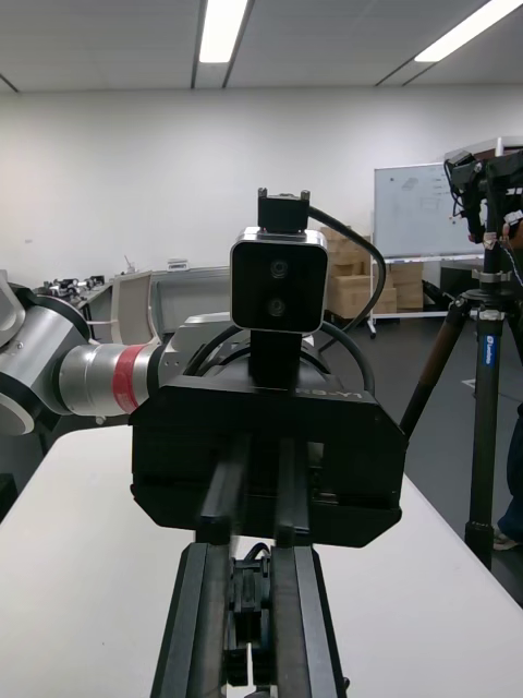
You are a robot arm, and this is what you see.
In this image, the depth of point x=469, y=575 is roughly 0.55 metres.
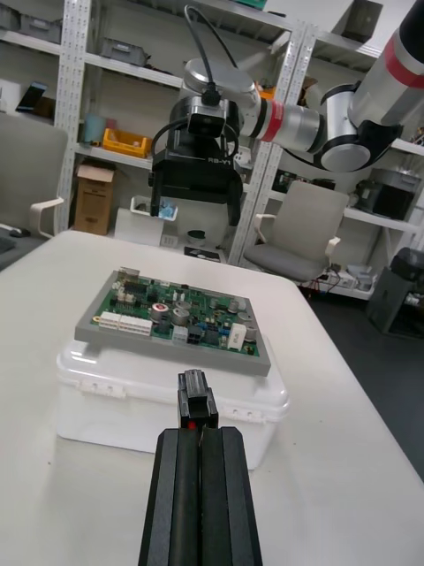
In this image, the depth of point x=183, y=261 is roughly 1.06 metres.
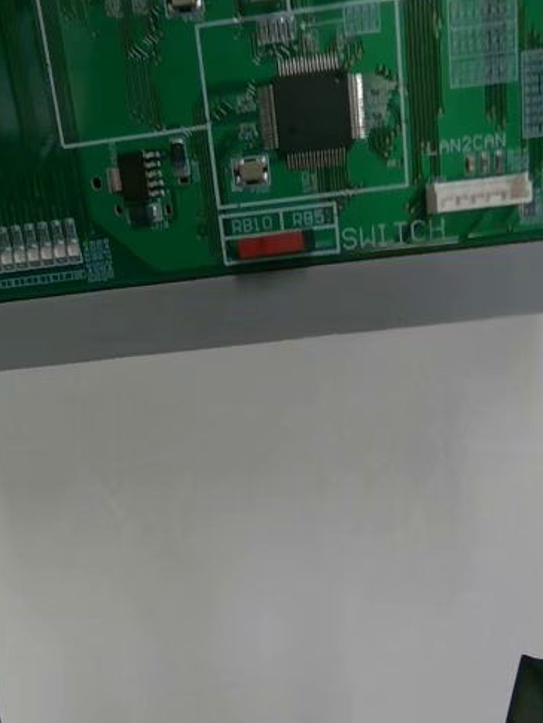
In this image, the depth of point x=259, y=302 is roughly 0.08 metres.
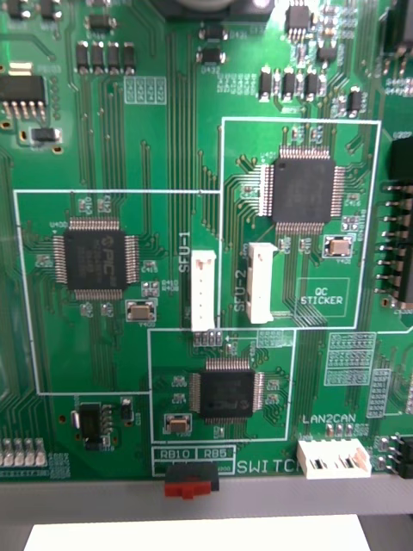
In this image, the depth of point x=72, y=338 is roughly 0.06 metres.
